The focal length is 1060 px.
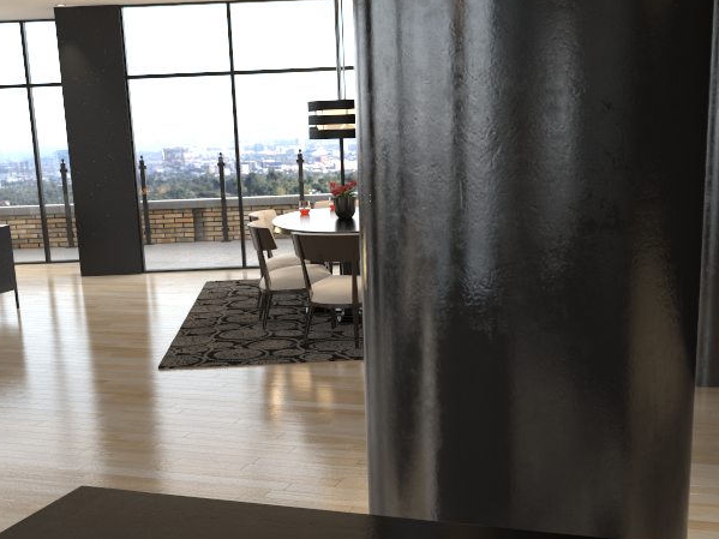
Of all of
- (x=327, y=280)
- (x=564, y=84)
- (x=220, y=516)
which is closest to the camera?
(x=220, y=516)

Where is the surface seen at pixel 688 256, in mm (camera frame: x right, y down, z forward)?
(763, -28, 2501)

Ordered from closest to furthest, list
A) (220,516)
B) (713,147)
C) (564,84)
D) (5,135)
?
(220,516) < (564,84) < (713,147) < (5,135)

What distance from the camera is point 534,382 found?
232 cm

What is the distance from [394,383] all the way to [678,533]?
0.86 metres

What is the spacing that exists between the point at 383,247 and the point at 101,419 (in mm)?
3845

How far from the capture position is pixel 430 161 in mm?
2265

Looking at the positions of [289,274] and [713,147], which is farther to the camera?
[289,274]

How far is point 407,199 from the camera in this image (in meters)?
2.30

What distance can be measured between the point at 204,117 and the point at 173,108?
0.33 meters

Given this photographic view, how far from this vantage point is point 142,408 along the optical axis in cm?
599

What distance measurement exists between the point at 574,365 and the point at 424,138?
1.94 ft

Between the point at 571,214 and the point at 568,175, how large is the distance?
8 centimetres

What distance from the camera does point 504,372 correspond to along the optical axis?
90.8 inches

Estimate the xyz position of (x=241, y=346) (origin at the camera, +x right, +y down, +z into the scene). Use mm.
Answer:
(-836, 546, 7508)

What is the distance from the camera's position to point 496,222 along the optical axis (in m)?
2.26

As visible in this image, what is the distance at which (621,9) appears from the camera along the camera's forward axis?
2.26 metres

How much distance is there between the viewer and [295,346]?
7447 mm

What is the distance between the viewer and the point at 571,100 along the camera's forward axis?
2250 mm

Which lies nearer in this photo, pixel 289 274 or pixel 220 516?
pixel 220 516

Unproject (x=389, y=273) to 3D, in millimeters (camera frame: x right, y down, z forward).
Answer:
(66, 9, 2353)

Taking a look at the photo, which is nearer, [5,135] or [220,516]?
[220,516]

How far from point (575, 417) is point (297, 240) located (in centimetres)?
514
